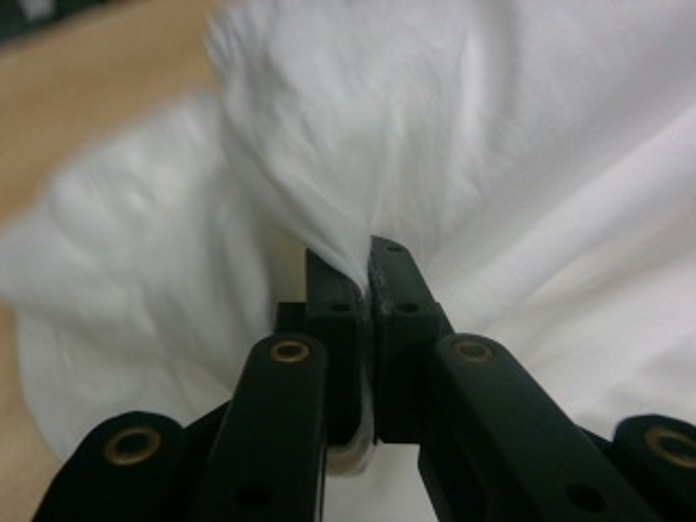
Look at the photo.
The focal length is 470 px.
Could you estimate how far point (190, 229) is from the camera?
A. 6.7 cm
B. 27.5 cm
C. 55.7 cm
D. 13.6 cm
D
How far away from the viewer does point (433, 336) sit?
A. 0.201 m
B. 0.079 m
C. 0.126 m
B
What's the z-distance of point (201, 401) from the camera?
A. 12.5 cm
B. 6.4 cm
A
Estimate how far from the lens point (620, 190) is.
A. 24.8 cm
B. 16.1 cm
B
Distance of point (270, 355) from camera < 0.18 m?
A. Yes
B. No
A
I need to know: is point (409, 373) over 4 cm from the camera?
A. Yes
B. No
A
